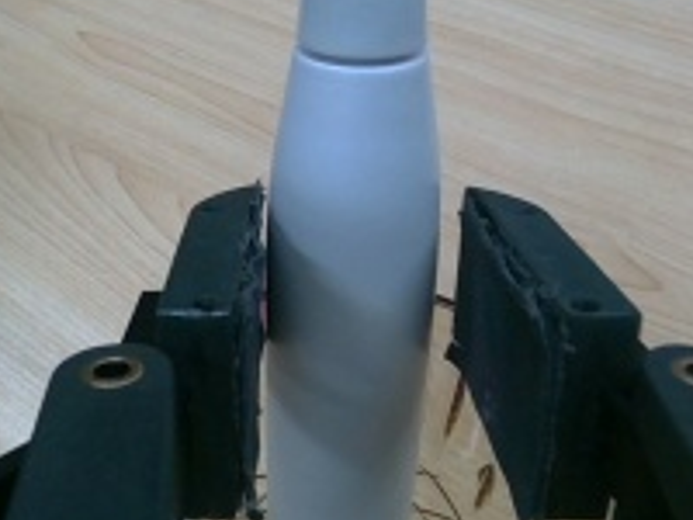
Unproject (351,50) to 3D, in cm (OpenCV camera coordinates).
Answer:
(0.1, -2.4, 8.5)

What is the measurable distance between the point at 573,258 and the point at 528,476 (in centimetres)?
2.4

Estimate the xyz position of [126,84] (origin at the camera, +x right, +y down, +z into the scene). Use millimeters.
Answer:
(-91, -72, 301)

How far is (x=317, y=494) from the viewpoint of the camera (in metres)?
0.110

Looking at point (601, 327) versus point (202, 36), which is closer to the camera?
point (601, 327)

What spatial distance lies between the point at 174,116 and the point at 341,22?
0.219m

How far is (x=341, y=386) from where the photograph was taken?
0.098 meters

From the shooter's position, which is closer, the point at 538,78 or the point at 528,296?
the point at 528,296

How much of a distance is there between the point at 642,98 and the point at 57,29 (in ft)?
0.820

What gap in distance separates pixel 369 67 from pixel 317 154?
1.2cm

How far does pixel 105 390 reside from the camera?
0.065m

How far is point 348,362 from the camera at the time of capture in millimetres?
97

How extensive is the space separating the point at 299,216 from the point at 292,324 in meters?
0.014

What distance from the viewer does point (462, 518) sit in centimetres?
19.7

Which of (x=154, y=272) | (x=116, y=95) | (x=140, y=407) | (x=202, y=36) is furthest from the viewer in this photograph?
(x=202, y=36)

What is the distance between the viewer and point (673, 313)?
0.792ft

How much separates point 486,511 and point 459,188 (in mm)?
115

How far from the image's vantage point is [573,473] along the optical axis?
0.259 ft

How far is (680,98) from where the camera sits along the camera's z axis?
30.0 cm

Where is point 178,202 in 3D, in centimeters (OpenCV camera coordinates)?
(-6.0, -2.1, 26.5)

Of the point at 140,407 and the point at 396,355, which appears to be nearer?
the point at 140,407

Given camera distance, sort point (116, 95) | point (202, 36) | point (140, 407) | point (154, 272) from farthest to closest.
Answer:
point (202, 36)
point (116, 95)
point (154, 272)
point (140, 407)

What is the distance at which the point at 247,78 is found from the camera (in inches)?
11.99
